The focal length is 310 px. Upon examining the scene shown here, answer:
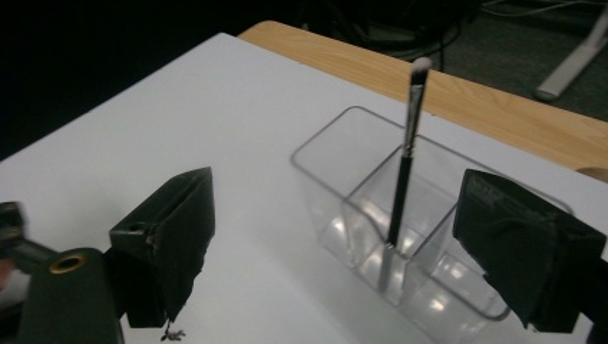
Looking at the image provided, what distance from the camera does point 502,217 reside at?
7.7 centimetres

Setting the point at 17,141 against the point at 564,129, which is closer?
the point at 564,129

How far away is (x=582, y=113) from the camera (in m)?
1.061

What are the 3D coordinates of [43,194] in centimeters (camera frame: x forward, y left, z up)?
(35.9, 30.1, -2.5)

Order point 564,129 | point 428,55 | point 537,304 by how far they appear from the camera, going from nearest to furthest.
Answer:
point 537,304 → point 564,129 → point 428,55

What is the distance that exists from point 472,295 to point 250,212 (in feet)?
0.616

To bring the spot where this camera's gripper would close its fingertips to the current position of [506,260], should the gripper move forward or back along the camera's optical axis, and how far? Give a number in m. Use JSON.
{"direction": "back", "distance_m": 0.037}

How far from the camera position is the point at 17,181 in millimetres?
383

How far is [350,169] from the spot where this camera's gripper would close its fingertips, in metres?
0.114

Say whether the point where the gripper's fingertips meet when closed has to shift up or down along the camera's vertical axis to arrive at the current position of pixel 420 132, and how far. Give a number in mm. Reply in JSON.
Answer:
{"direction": "up", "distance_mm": 48}

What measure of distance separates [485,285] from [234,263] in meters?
0.188

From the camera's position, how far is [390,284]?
0.626 ft

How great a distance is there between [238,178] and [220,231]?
60 millimetres

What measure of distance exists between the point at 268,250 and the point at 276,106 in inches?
7.46

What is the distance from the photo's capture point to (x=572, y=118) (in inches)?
12.34

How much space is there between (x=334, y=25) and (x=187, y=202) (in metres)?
1.560

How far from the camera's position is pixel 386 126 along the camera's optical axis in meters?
0.194

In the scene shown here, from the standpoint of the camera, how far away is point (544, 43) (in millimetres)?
1328

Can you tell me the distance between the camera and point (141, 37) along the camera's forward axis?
93.3 cm

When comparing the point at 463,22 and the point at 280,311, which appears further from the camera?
the point at 463,22

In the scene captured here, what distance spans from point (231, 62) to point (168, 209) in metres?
0.444

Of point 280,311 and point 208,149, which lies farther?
point 208,149

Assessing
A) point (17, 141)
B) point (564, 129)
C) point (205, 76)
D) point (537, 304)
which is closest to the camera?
point (537, 304)

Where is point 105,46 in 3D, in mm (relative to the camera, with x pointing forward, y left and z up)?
(859, 549, 351)

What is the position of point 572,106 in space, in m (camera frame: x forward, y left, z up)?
(1.088, -0.951, 0.233)

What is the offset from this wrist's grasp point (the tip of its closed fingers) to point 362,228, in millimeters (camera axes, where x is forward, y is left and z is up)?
(52, -22, -21)

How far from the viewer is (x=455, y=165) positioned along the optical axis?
0.172 metres
